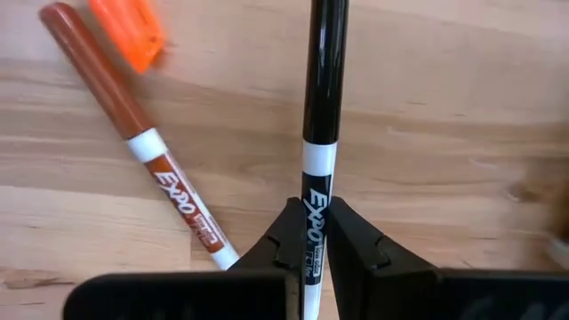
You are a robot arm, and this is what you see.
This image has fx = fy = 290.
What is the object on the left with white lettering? A brown Expo marker
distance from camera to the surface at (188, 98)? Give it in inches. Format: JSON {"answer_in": 4.5}
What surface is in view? A light wooden surface
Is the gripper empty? No, it is holding a black marker.
